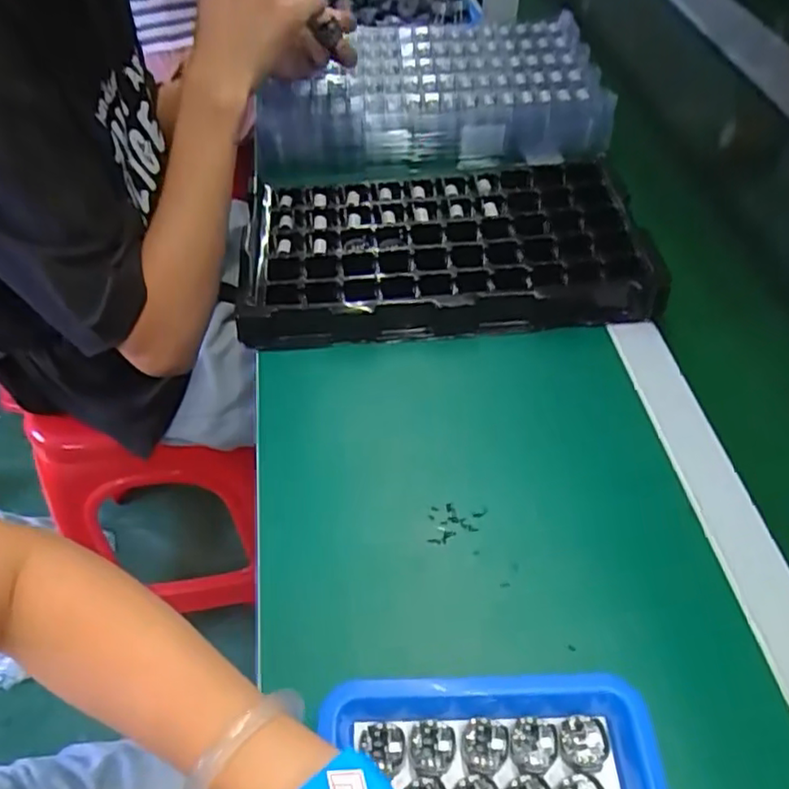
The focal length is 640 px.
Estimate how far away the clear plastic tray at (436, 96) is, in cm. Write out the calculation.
Endpoints: (255, 125), (616, 96)
Physical size ≈ 41.1 cm
Apparent size = √((616 - 255)² + (125 - 96)²) = 362 px
Distance = focal length · physical size / apparent size = 640 · 41.1 / 362 = 72.7 cm
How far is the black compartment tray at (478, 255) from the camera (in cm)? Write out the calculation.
Endpoints: (239, 277), (662, 258)
Physical size ≈ 39.5 cm
Apparent size = √((662 - 239)² + (277 - 258)²) = 423 px
Distance = focal length · physical size / apparent size = 640 · 39.5 / 423 = 59.8 cm
